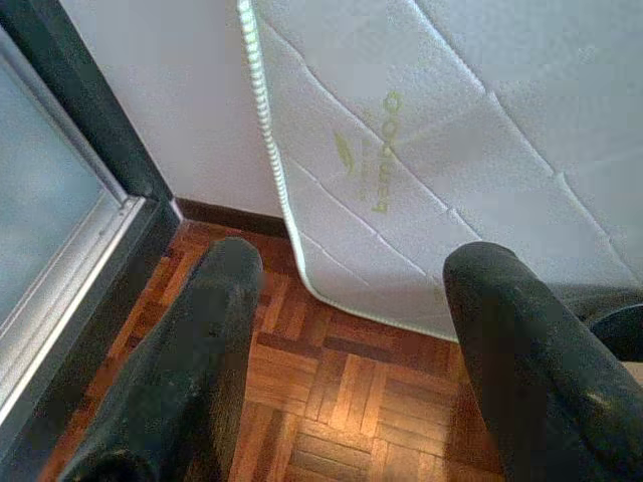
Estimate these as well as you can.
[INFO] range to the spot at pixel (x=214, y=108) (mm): 598
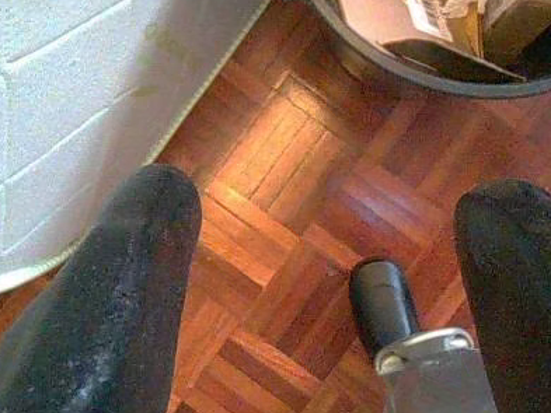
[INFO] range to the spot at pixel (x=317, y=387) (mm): 699
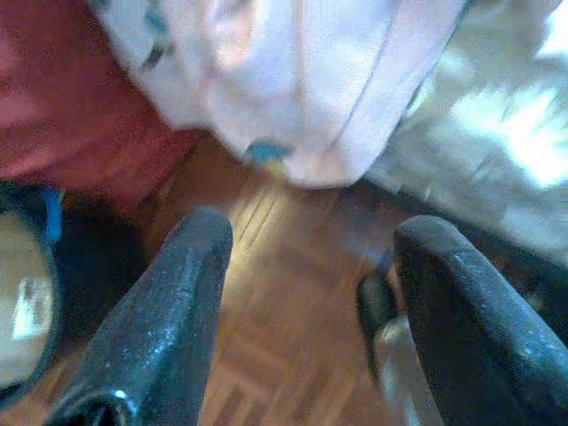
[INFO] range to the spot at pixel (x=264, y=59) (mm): 238
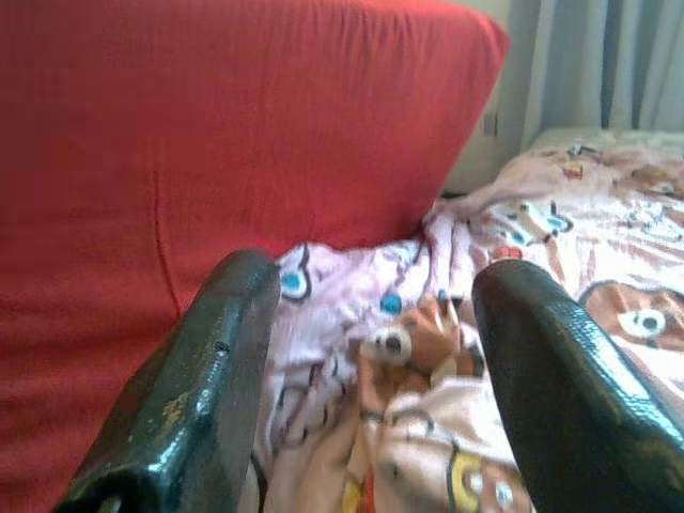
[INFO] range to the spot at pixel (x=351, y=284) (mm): 566
